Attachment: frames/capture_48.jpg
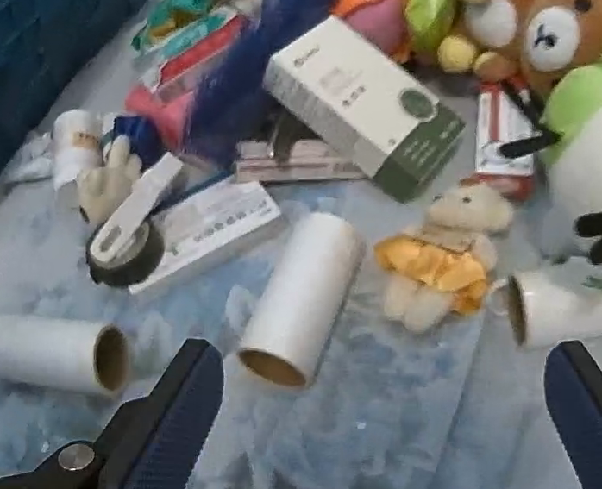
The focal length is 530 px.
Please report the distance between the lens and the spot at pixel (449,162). Estimated at 394 millimeters.
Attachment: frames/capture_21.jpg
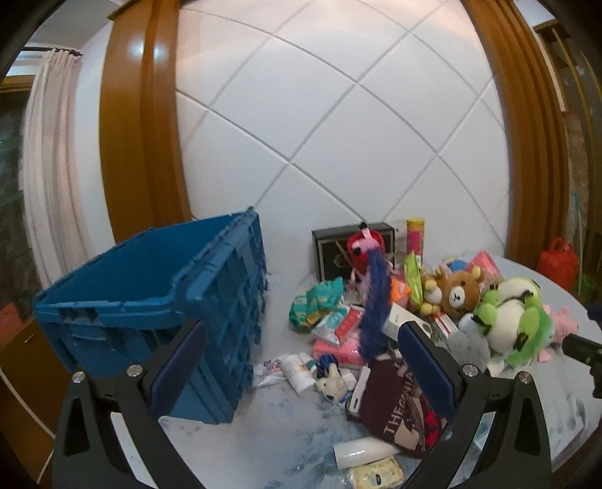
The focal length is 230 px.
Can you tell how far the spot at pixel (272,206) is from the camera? Roughly 887 millimeters.
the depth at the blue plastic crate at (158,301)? It's 205 millimeters away.
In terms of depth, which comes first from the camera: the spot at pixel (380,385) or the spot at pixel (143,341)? The spot at pixel (143,341), I think.
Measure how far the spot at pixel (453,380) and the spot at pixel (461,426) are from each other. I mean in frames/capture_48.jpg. 28 millimeters or so.
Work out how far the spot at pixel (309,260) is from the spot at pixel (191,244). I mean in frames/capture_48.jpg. That's roughly 102 millimeters.
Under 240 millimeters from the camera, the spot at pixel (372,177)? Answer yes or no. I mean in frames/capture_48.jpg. No
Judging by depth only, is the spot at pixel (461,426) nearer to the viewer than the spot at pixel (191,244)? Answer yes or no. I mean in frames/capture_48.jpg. Yes
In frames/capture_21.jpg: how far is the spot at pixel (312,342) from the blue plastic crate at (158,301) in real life About 421 millimeters apart.
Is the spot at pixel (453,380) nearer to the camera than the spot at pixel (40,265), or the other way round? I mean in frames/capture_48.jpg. The spot at pixel (453,380) is the nearer one.
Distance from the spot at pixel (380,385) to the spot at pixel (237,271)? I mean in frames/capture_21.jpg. I'd say 315 millimeters.
